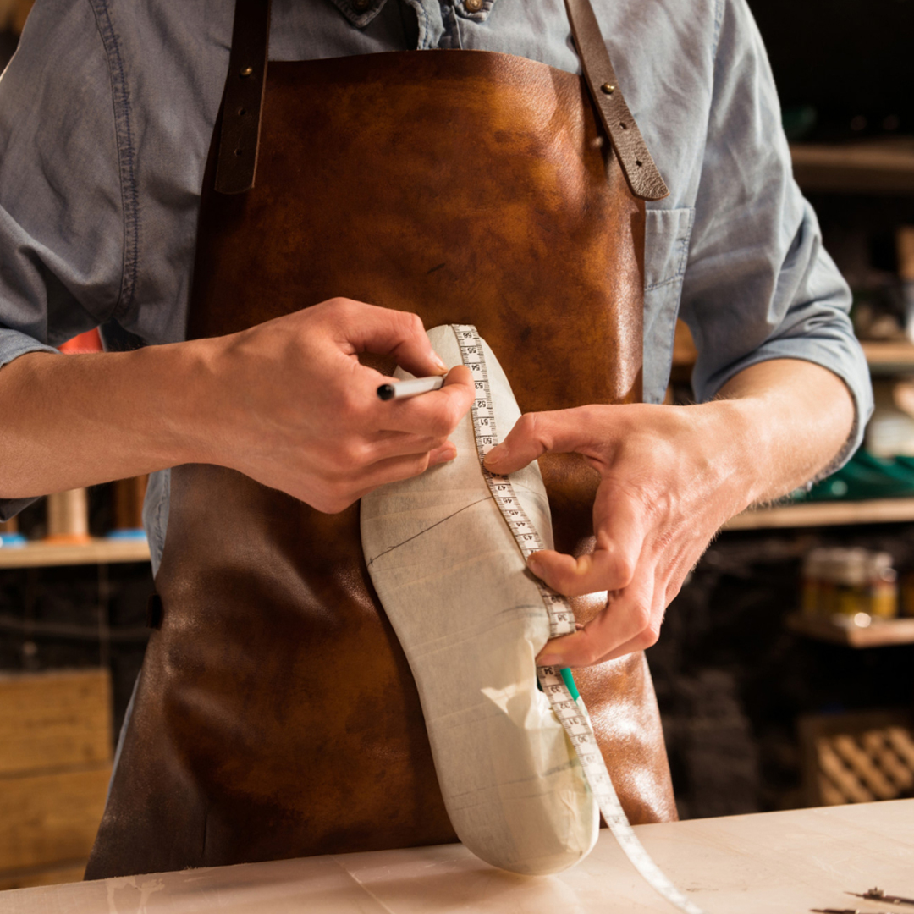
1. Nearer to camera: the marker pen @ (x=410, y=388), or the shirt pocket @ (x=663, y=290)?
the marker pen
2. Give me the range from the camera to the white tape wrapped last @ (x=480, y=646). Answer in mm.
roughly 690 mm
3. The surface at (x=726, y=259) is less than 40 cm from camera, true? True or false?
false
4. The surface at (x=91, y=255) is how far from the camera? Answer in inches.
roughly 31.1 in
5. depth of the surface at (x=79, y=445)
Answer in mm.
roughly 736 mm
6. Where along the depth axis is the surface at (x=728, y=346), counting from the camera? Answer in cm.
roughly 95.9 cm
